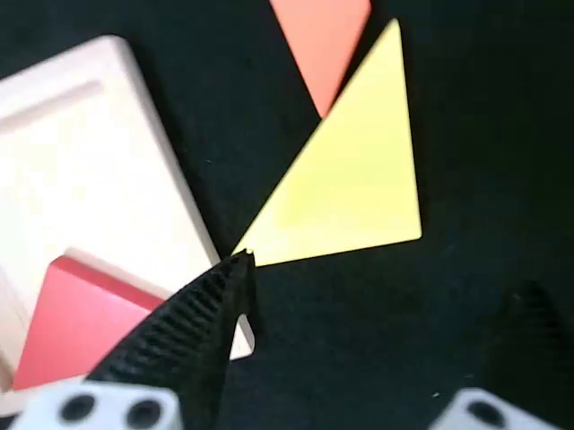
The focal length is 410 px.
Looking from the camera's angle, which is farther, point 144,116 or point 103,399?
point 144,116

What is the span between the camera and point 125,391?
76 mm

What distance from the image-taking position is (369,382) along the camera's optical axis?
0.547 ft

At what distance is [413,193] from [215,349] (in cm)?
8.2

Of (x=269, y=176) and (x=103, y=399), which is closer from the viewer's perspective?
(x=103, y=399)

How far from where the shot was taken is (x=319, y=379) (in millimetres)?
168

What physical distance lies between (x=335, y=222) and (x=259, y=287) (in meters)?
0.04

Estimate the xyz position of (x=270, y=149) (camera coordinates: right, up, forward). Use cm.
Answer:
(-0.4, 2.0, 14.0)

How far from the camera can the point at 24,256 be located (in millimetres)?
160

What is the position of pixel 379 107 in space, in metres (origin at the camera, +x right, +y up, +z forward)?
(0.030, 0.031, 0.126)

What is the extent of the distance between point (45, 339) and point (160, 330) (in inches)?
3.99

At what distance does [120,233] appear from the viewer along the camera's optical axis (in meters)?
0.15

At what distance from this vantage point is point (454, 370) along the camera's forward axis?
16.1 cm

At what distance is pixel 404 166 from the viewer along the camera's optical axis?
0.13 m

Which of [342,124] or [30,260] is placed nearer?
[342,124]

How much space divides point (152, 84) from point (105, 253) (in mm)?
66

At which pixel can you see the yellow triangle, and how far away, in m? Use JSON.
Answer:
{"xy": [354, 178], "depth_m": 0.135}

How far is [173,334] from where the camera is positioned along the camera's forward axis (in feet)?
0.30
